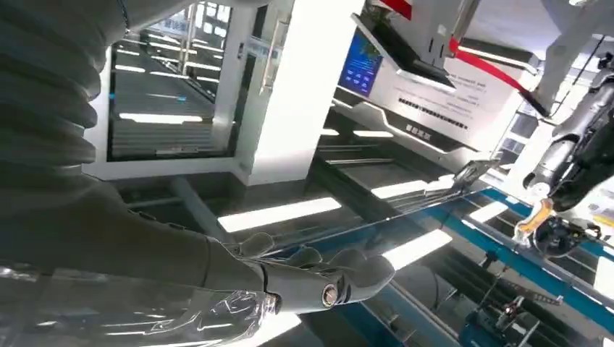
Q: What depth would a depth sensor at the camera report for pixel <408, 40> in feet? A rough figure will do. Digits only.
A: 4
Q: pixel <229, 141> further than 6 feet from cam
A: Yes
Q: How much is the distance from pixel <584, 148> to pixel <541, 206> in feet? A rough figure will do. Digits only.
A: 1
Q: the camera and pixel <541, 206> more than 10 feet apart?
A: No
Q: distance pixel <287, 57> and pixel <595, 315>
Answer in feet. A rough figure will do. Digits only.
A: 14
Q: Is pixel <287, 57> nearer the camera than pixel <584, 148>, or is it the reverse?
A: pixel <584, 148>
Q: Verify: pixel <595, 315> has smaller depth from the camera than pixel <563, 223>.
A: No
